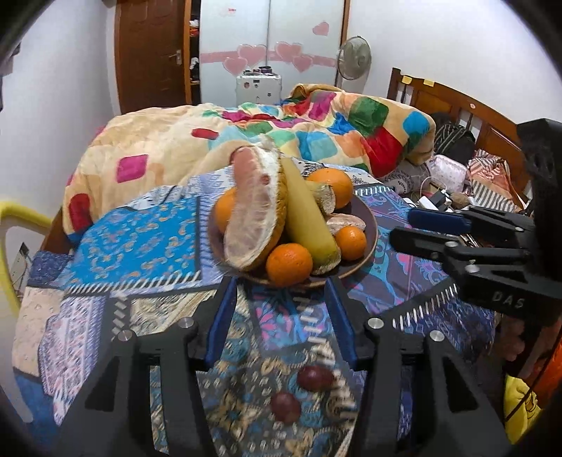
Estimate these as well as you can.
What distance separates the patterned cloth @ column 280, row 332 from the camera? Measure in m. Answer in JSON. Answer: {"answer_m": 0.162}
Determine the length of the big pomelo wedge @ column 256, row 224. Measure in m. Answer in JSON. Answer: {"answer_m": 0.109}
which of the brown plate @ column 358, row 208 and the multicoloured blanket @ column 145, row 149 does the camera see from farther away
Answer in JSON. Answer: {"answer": "multicoloured blanket"}
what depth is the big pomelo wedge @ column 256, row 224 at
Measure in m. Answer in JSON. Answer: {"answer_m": 0.169}
